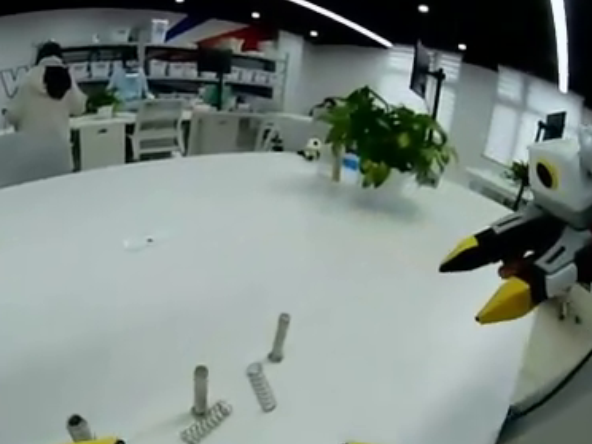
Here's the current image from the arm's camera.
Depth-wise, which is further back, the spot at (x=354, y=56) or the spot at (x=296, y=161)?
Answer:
the spot at (x=354, y=56)
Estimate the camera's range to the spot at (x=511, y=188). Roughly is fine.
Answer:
approx. 3.0 metres
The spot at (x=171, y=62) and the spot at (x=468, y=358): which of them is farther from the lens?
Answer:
the spot at (x=171, y=62)
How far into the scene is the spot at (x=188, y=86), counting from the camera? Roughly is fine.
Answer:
approx. 5.4 metres
